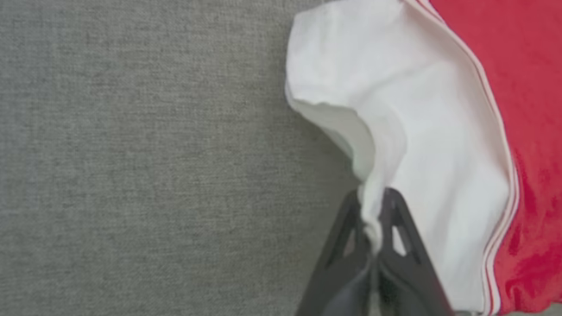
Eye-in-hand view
Q: What is the depth value of the white sleeve at x=409, y=102?
(A) 11.8 cm
(B) 16.6 cm
(C) 8.4 cm
A: (B)
Q: Of the spot at x=412, y=249 and the spot at x=90, y=262, which one is farther from the camera?
(A) the spot at x=90, y=262
(B) the spot at x=412, y=249
A: (A)
Q: I want to know how far the spot at x=148, y=151 is from the camera.
(A) 16.3 cm
(B) 33.7 cm
(C) 69.5 cm
A: (A)
Q: Order the spot at x=22, y=154 and the spot at x=281, y=5 by distance to the camera: which is closest?
(A) the spot at x=22, y=154
(B) the spot at x=281, y=5
A: (A)
Q: Need to know if the spot at x=497, y=96 is further from the camera than the spot at x=63, y=21.
(A) Yes
(B) No
A: (A)
Q: How far apart are the white sleeve at x=409, y=102 and the spot at x=148, y=151 in real space, point to point?
(A) 5.7 cm
(B) 31.8 cm
(C) 17.9 cm
(D) 10.1 cm
A: (D)
